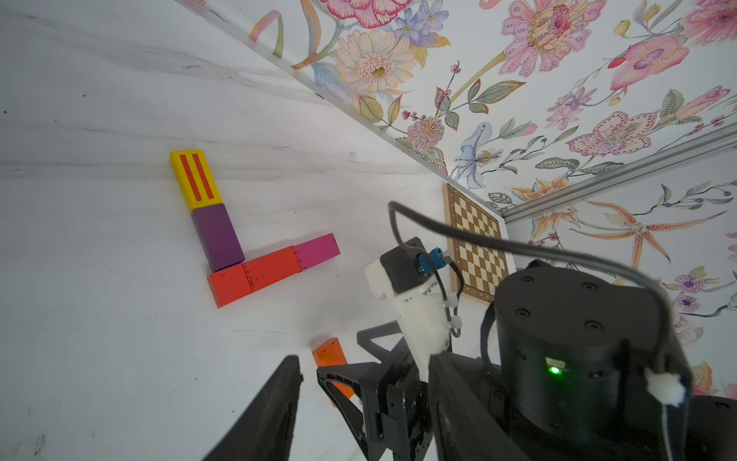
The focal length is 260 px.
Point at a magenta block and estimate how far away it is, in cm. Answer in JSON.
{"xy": [313, 252], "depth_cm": 31.3}
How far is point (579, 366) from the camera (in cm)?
10.3
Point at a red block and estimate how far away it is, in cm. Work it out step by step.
Pixel: (275, 266)
Edges: (248, 277), (297, 258)
Apparent size = √((297 − 248)² + (277 − 258)²) = 53 px
Physical size ≈ 5.5 cm
Depth = focal length × physical size / apparent size = 260 × 5.5 / 53 = 27.0 cm
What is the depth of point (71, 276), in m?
0.191
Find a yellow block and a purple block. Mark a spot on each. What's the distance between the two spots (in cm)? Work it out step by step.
Yellow block: at (190, 165), depth ≈ 25.6 cm
Purple block: at (211, 218), depth ≈ 25.3 cm
Offset across the image ≈ 5.4 cm
Depth offset = 25.6 − 25.3 = 0.3 cm
Distance = √(offset across the image² + depth offset²) = √(5.4² + 0.3²) = 5.4 cm
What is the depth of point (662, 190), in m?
0.617
